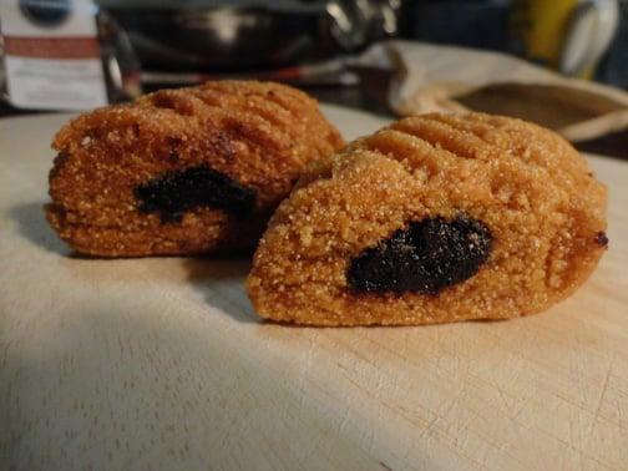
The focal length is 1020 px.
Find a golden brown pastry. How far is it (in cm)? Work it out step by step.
Position in the image: (434, 228)
Opposite edges: (254, 263), (606, 196)
Span in pixels = √((606 − 254)² + (263 − 196)²) = 358 px
Real span ≈ 6.0 cm
Depth = focal length × real span / span in pixels = 1020 × 6.0 / 358 = 17.1 cm
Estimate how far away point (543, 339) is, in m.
0.170
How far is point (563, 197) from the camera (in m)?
0.172
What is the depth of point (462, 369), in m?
0.161
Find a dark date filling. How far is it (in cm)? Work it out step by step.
Position in the image: (423, 257)
Opposite edges: (348, 279), (491, 237)
Span in pixels = √((491 − 348)² + (279 − 237)²) = 149 px
Real span ≈ 2.5 cm
Depth = focal length × real span / span in pixels = 1020 × 2.5 / 149 = 17.1 cm
